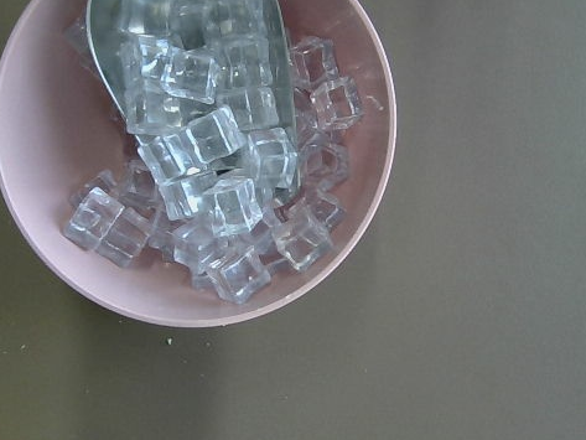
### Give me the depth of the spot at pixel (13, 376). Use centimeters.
It's 38.0 cm away.

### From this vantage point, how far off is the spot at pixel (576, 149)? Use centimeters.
Maybe 36.8 cm.

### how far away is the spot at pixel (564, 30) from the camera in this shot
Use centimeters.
That's 36.6 cm.

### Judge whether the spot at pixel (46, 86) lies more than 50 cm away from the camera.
no

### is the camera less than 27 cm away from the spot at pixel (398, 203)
no

